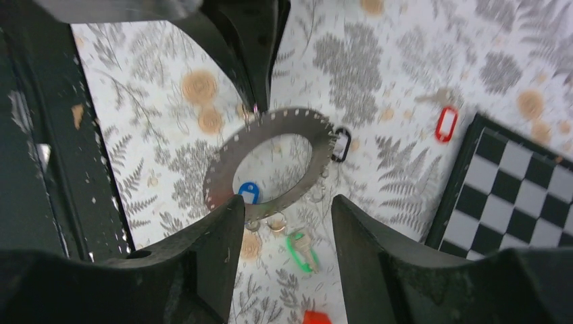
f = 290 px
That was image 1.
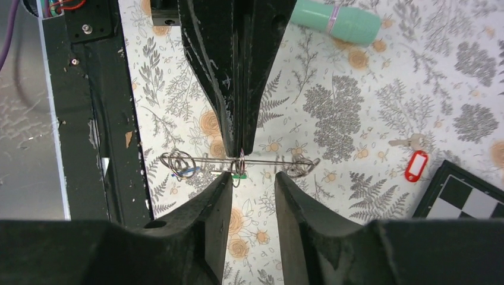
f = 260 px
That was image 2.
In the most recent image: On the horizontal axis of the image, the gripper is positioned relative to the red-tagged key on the left.
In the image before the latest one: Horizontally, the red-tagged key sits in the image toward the right.
